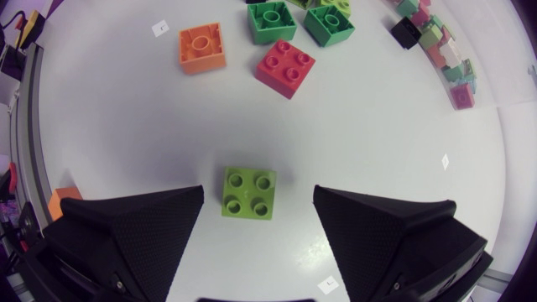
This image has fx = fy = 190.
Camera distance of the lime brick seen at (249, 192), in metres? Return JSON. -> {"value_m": 0.113}
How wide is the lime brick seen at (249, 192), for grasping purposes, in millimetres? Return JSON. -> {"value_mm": 31}
